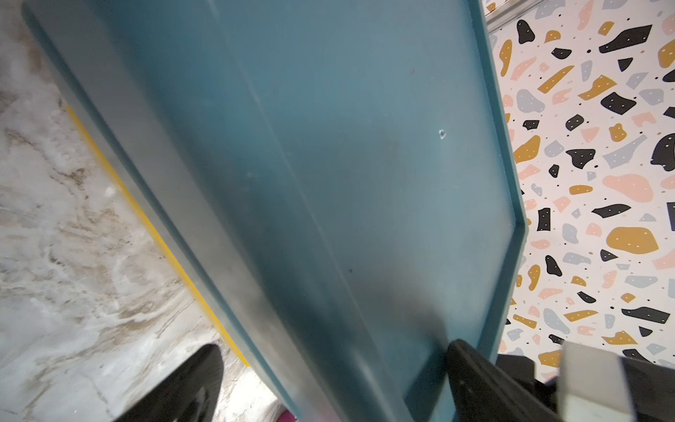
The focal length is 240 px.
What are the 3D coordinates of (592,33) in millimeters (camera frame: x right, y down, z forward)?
(489, -329, 445)

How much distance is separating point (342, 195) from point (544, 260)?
713mm

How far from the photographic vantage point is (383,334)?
7.6 centimetres

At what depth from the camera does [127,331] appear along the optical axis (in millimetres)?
195

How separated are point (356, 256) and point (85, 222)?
229mm

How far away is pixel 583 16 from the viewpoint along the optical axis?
17.65 inches

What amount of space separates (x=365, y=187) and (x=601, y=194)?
26.66 inches

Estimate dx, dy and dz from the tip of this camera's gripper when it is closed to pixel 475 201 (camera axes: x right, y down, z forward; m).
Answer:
(0.081, -0.060, 0.039)

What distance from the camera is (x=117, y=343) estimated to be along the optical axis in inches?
7.50

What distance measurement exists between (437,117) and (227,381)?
285mm

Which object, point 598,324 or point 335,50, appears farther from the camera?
point 598,324

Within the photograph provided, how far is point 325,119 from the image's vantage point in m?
0.065

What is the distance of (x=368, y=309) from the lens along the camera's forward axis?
0.238ft

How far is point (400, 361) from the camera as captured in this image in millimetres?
81

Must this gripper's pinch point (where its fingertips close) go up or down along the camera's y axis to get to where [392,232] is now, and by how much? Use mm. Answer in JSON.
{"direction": "up", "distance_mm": 46}

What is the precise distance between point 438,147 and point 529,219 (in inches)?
24.69

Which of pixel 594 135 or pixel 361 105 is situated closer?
pixel 361 105

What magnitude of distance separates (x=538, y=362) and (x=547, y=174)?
17.80 inches

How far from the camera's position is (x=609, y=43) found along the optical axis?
0.435 meters

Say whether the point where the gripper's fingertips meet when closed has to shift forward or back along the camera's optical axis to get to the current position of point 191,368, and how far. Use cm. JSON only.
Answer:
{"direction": "back", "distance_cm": 1.8}

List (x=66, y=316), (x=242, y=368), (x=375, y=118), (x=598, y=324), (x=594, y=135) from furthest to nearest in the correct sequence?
(x=598, y=324) > (x=594, y=135) > (x=242, y=368) > (x=66, y=316) > (x=375, y=118)

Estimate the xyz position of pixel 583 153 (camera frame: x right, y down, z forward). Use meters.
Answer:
(0.518, -0.128, 0.487)

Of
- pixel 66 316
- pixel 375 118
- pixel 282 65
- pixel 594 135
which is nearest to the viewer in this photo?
pixel 282 65

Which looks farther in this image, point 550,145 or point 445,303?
point 550,145

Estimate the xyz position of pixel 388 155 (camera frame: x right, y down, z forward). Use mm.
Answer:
(19, -21, 84)

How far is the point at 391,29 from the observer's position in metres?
0.088

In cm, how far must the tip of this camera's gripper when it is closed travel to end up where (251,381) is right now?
21.5
